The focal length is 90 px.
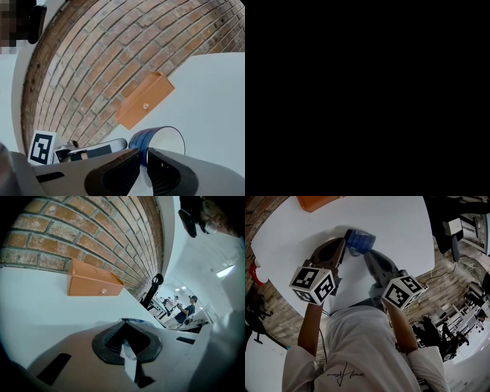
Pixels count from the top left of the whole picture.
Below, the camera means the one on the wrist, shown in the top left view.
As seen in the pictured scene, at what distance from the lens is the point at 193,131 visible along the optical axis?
0.122 m

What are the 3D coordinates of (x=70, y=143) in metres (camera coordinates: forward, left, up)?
(0.167, 0.114, -0.092)

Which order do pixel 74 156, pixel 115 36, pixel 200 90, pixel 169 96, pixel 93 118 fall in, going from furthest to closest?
pixel 93 118 > pixel 115 36 > pixel 169 96 > pixel 200 90 > pixel 74 156

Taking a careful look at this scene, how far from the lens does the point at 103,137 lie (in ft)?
1.781

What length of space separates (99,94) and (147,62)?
284 mm

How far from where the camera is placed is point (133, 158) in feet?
0.264

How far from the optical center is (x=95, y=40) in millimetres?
380

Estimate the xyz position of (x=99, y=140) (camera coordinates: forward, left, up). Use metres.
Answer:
(0.557, 0.167, -0.283)

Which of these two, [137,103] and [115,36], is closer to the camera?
[137,103]

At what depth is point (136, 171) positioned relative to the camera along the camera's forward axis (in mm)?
84

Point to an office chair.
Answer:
(242,0)

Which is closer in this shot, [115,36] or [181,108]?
[181,108]

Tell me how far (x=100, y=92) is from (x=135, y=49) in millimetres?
264

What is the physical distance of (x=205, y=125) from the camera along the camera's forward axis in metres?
0.106

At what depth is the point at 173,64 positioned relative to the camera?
0.369 metres

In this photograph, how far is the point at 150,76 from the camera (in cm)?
37.8

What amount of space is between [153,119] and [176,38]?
0.394 metres

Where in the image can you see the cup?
(142, 139)

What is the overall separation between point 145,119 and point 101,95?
0.261 m
